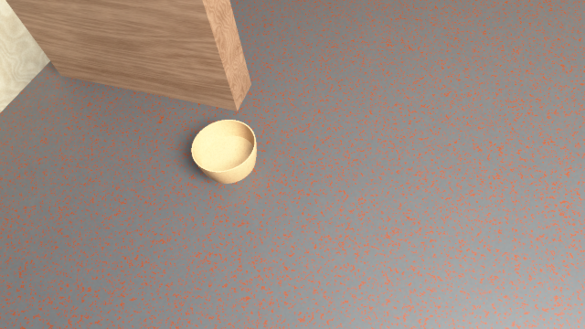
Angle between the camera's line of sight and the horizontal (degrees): 55 deg
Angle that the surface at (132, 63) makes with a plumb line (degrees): 0 deg
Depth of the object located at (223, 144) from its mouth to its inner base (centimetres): 2 cm
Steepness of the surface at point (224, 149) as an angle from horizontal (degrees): 0 deg
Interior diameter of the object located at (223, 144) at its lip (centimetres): 6 cm
